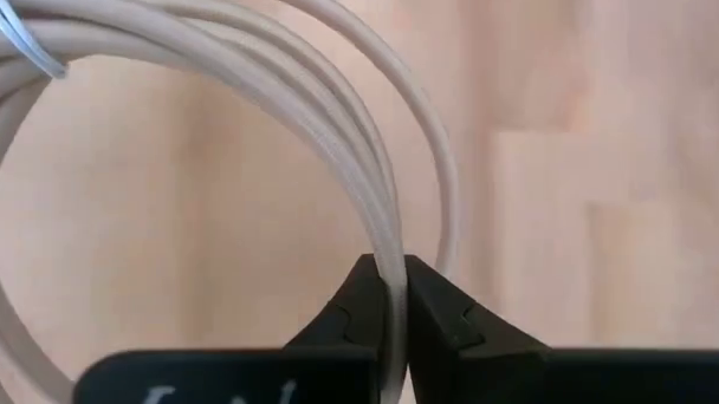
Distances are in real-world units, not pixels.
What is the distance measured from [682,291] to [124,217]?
0.26 m

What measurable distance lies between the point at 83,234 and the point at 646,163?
0.25 m

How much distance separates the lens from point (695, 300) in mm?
185

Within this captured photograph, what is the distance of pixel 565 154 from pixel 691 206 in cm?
7.1

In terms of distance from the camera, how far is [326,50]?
16.4cm

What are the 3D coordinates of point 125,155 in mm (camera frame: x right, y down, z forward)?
(-94, -19, 153)

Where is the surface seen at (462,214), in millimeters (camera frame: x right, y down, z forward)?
(46, 6, 170)

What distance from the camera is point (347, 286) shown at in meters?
0.08

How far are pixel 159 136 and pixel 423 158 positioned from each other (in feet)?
0.36

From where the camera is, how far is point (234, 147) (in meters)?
0.16

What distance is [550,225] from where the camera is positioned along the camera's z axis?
176mm

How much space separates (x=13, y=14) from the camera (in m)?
0.07

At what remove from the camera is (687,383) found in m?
0.04

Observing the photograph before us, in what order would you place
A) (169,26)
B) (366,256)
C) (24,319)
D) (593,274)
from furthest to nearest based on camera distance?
1. (593,274)
2. (24,319)
3. (366,256)
4. (169,26)

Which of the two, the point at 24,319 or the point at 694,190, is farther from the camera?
the point at 694,190

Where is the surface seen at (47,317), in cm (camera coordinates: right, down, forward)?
(-12.3, 4.6, 14.8)

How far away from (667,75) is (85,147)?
0.862 ft

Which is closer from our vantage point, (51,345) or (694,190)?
(51,345)

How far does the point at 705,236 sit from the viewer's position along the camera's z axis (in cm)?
18.6

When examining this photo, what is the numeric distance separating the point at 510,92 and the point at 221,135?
0.420ft

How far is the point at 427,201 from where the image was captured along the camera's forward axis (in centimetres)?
16.8

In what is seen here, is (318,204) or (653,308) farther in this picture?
(653,308)

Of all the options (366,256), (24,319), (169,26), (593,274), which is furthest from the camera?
(593,274)
